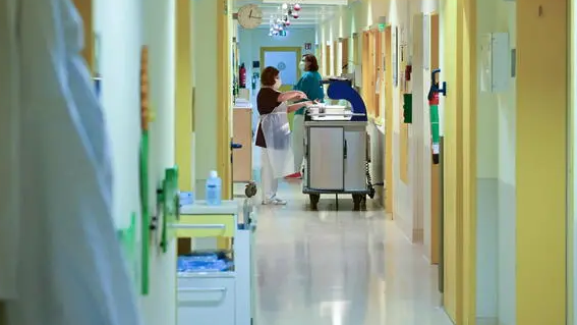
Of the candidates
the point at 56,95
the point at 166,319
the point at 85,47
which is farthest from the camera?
the point at 166,319

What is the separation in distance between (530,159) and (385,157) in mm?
6948

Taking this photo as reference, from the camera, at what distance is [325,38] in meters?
25.5

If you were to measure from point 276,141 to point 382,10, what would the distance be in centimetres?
215

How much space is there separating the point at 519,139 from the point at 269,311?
238cm

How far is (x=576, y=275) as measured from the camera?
5211 millimetres

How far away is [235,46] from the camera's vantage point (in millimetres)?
14348

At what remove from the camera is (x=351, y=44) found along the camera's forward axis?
58.1 feet

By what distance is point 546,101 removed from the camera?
21.0 ft

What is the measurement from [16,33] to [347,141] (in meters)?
11.4

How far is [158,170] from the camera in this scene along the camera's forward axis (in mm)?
4366

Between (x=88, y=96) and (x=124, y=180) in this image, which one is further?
(x=124, y=180)

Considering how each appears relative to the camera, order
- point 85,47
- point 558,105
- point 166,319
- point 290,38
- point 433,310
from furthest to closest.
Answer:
point 290,38, point 433,310, point 558,105, point 166,319, point 85,47

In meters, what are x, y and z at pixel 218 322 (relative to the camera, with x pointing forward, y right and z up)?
(5.56, -0.36, -0.83)

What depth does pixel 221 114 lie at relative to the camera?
7.00m

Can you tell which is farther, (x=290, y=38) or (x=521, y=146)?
(x=290, y=38)

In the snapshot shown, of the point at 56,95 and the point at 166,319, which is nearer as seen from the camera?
the point at 56,95

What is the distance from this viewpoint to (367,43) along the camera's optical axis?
1562cm

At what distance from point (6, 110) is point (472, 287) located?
5393mm

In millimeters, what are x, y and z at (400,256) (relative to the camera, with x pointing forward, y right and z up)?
(10202, 1060, -887)

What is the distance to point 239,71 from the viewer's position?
2088cm

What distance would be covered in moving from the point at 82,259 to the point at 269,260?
7969mm

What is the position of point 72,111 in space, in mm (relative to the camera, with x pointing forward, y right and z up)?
(2085, -419, 99)
